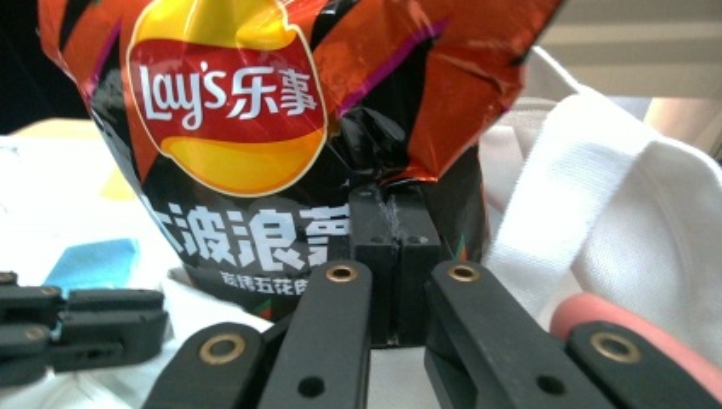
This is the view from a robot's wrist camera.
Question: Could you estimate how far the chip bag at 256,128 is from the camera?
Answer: 105 mm

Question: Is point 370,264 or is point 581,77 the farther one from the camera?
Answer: point 581,77

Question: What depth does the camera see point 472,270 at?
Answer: 76 mm

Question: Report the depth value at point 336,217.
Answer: 123 mm

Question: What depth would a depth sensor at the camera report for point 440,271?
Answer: 76 mm

